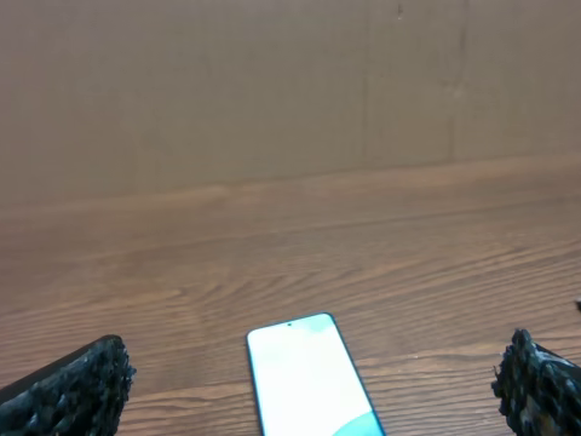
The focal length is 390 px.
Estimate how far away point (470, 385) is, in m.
0.287
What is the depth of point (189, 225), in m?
0.516
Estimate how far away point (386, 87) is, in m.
0.597
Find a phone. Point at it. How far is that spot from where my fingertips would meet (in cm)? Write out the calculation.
Where the fingertips would meet: at (317, 358), depth ≈ 9.5 cm
Phone: at (314, 403), depth ≈ 27.0 cm
Ahead = object depth - fingertip depth = 27.0 - 9.5 = 17.5 cm
Right of the fingertips ≈ -0.4 cm
Down from the fingertips ≈ 9.4 cm
Straight-line distance = √(ahead² + right² + down²) = √(17.5² + (-0.4)² + 9.4²) = 19.9 cm
